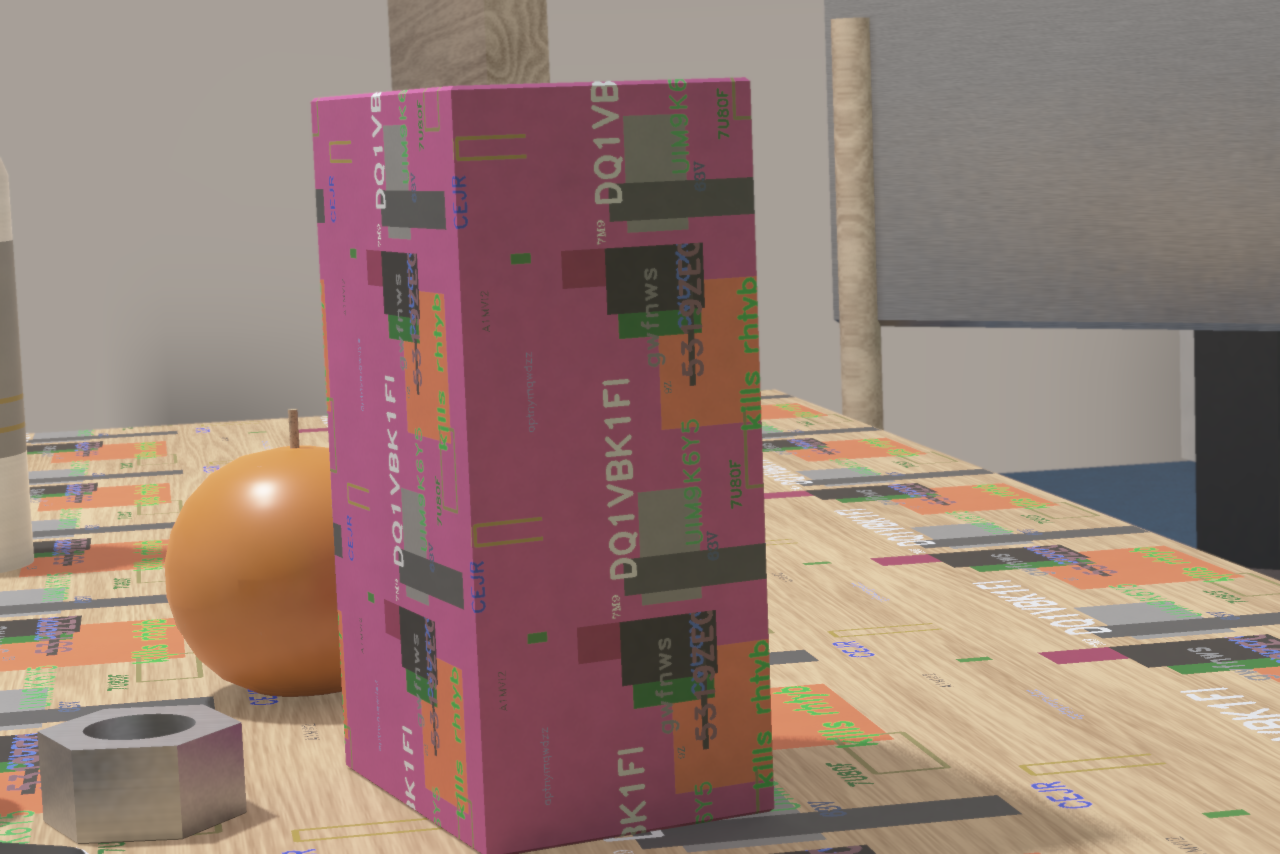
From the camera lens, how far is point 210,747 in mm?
544

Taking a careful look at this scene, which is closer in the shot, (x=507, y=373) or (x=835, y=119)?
(x=507, y=373)

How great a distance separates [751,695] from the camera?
1.755 ft

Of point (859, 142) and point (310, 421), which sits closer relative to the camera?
point (310, 421)

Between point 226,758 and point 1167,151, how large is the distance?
3.778 ft

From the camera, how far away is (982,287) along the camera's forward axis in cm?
167.2

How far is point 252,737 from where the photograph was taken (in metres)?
0.626

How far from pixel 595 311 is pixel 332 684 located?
0.599 feet

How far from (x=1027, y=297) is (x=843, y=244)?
0.134 m

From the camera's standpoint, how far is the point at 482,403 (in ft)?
1.650

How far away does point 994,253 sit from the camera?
5.462 ft

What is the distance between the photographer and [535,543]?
0.511 meters

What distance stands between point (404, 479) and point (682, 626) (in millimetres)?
67

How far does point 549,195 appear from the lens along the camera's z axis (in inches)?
19.89

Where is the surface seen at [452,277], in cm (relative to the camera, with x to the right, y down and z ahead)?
(-3.7, -3.0, 50.2)

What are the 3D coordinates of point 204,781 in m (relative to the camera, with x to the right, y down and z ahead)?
(-0.093, 0.076, 0.542)

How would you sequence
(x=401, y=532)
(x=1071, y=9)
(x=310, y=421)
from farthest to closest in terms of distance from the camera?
1. (x=1071, y=9)
2. (x=310, y=421)
3. (x=401, y=532)
